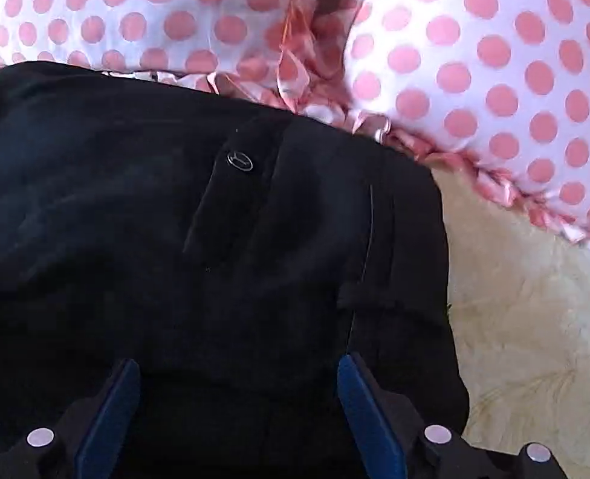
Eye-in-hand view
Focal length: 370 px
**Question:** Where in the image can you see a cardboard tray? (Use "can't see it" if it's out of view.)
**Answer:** can't see it

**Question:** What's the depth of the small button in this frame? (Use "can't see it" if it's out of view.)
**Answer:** 7.1 inches

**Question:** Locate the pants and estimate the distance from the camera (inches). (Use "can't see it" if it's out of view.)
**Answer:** column 180, row 250, 5.4 inches

